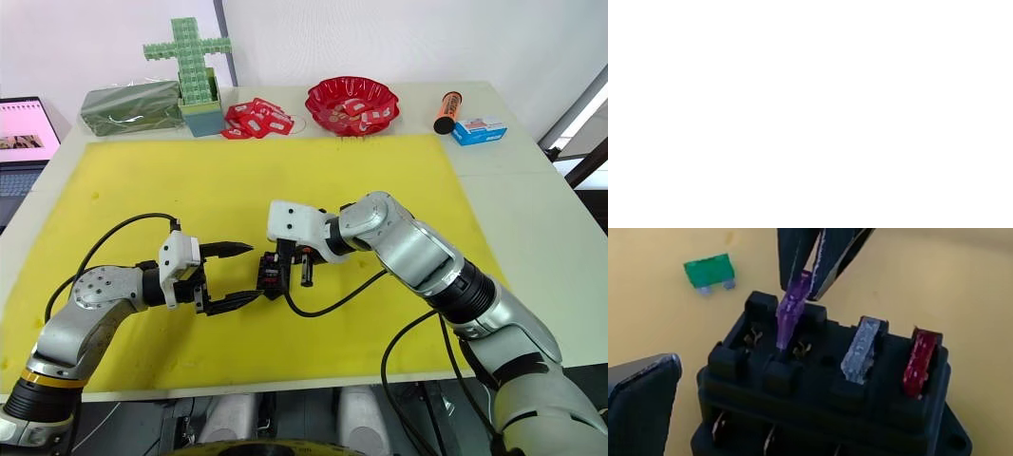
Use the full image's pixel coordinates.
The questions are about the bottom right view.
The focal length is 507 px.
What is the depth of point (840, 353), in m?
0.13
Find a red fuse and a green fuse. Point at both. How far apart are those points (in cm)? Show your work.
Red fuse: at (922, 362), depth ≈ 12.2 cm
Green fuse: at (710, 273), depth ≈ 20.1 cm
Gap in the image plane ≈ 7.3 cm
Depth gap = 20.1 − 12.2 = 7.9 cm
Straight-line distance = √(gap in the image plane² + depth gap²) = √(7.3² + 7.9²) = 10.8 cm
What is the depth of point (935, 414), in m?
0.12
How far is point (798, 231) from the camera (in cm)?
12.3
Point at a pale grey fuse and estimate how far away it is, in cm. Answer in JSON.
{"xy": [862, 347], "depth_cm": 12.6}
